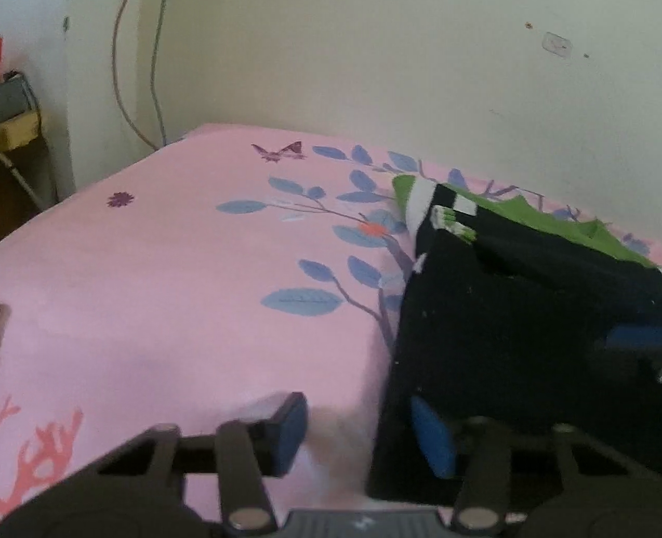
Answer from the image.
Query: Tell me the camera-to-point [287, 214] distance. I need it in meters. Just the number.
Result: 0.308
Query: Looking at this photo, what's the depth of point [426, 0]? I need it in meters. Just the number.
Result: 0.365
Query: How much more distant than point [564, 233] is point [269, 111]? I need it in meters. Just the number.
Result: 0.132
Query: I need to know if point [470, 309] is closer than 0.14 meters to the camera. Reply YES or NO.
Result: NO.
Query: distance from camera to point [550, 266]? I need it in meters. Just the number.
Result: 0.252
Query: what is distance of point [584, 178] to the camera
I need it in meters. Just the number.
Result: 0.415
